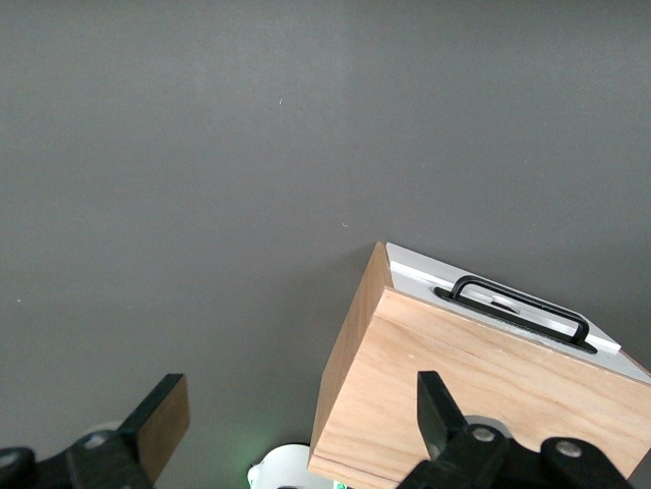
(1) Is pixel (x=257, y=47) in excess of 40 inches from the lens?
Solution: Nope
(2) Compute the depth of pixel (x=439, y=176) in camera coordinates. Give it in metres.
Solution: ~0.580 metres
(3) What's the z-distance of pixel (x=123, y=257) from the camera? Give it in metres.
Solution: ~0.653 metres
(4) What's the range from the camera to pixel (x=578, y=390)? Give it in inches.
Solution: ~16.4 inches
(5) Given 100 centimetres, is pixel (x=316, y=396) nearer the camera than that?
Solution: Yep
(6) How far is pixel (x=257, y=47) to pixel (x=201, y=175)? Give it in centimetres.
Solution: ~20.4 centimetres
